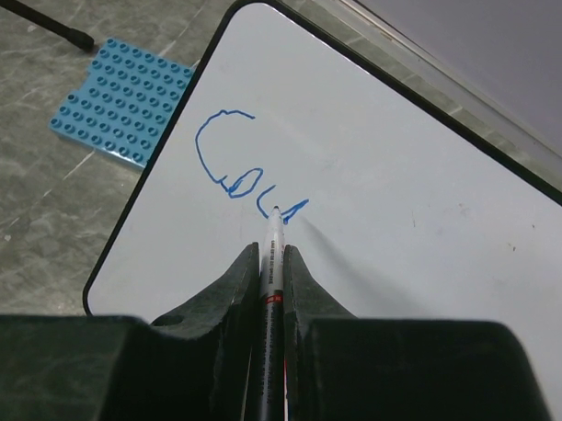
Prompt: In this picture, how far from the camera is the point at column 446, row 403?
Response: 30 mm

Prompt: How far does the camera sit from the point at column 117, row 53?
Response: 407 mm

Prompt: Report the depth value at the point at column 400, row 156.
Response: 211 mm

